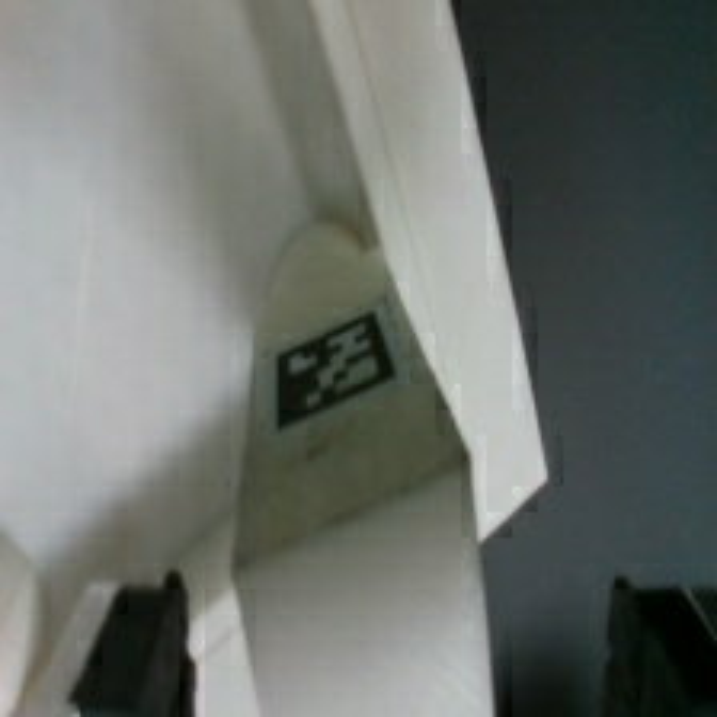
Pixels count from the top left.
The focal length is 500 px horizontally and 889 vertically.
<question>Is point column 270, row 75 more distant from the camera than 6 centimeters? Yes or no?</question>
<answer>Yes</answer>
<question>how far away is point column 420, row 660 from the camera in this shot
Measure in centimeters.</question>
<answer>7 centimeters</answer>
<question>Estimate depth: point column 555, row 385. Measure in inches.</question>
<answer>7 inches</answer>
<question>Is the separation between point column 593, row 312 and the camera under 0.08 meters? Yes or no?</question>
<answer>No</answer>
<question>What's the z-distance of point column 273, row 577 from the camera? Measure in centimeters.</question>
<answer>6 centimeters</answer>
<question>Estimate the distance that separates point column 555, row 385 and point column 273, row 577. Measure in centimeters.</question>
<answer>13 centimeters</answer>
